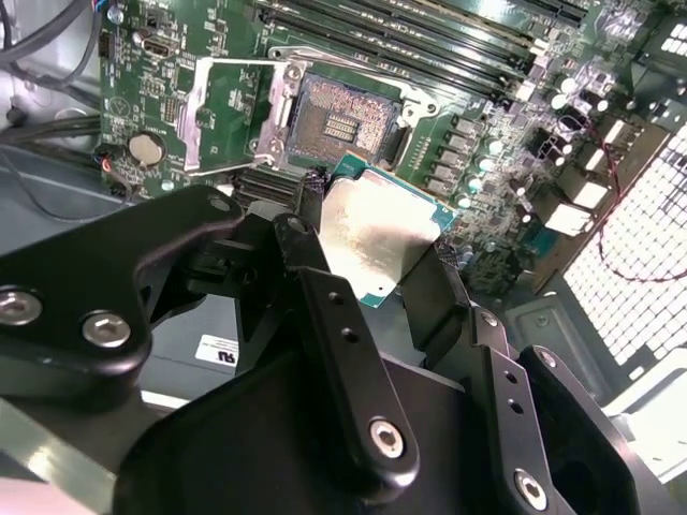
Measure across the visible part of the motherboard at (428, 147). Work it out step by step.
Real span ≈ 31.9 cm
Endpoints: (103, 147), (630, 147)
Span in pixels = 630 - 103 = 527 px
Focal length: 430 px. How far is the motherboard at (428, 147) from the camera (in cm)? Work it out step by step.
Distance from the camera = focal length * real span / span in pixels = 430 * 31.9 / 527 = 26.0 cm
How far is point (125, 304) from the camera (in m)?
0.067
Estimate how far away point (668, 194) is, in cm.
21.4
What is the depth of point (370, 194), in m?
0.140
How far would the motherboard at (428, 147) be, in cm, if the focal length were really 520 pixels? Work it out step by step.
Distance from the camera = focal length * real span / span in pixels = 520 * 31.9 / 527 = 31.5 cm
